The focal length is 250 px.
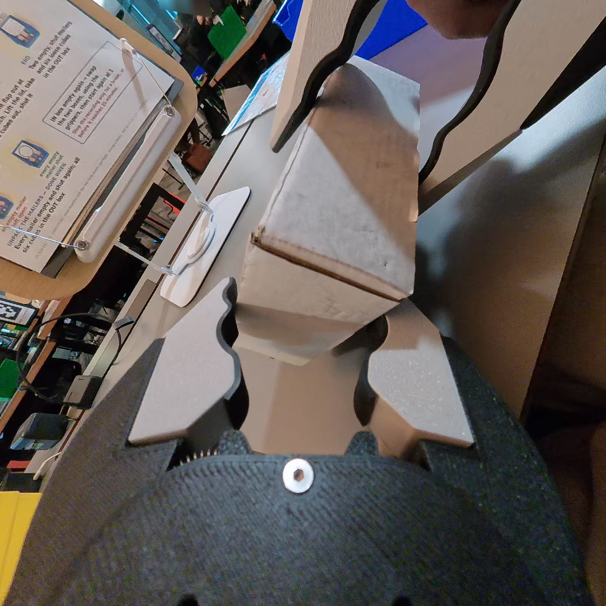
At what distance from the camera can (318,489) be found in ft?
0.160

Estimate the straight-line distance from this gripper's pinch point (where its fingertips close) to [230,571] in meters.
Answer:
0.127

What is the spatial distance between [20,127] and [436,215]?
0.416 m

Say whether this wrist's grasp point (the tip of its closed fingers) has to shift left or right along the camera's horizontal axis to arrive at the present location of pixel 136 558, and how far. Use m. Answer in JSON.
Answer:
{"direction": "left", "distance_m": 0.026}

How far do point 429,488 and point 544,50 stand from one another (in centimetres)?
13.5

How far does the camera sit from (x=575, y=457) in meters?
0.174

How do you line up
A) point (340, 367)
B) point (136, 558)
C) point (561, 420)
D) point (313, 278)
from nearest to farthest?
point (136, 558) < point (313, 278) < point (340, 367) < point (561, 420)

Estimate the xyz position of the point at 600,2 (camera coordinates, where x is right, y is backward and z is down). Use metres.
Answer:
(0.089, -0.076, -0.089)

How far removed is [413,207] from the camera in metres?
0.096

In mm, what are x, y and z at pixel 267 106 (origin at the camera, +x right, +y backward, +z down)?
(-77, -557, -430)

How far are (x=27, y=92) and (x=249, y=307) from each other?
385 mm

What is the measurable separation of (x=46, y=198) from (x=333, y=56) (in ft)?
1.094

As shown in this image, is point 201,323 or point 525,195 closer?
point 201,323

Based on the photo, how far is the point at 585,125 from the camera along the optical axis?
14.0 centimetres

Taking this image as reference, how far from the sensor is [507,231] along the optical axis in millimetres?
143

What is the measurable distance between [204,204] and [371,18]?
0.407 meters

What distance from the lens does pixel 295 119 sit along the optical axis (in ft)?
0.377

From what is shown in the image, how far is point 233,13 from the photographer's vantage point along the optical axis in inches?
78.88

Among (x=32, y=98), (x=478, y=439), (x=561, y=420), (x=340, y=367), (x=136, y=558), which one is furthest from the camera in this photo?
(x=32, y=98)

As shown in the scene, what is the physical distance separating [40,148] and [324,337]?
0.372 m

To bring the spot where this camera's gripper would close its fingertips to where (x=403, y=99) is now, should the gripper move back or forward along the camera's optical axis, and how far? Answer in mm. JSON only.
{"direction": "back", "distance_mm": 20}

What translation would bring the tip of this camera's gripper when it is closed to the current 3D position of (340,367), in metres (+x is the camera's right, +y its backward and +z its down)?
(0.026, -0.022, 0.059)

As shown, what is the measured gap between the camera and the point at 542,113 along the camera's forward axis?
0.091 m

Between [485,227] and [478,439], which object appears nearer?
[478,439]

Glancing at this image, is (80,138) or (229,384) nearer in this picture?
(229,384)

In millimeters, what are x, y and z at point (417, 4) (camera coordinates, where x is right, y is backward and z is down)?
(58, -128, -151)

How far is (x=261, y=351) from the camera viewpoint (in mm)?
152
